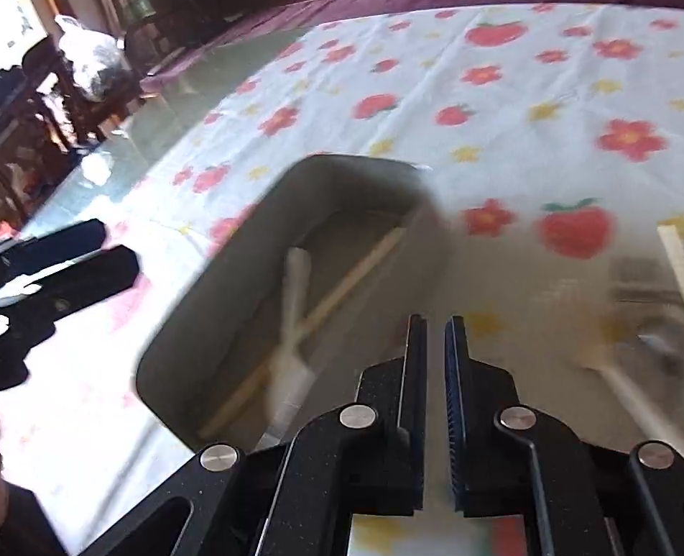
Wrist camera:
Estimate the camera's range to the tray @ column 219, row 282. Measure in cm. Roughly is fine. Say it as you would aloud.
Twenty-nine centimetres
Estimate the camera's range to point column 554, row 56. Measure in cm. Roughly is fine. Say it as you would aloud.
Thirty-nine centimetres
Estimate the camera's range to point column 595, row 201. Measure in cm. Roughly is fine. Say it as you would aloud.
Twenty-six centimetres
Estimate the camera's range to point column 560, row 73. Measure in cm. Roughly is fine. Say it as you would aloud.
Thirty-seven centimetres
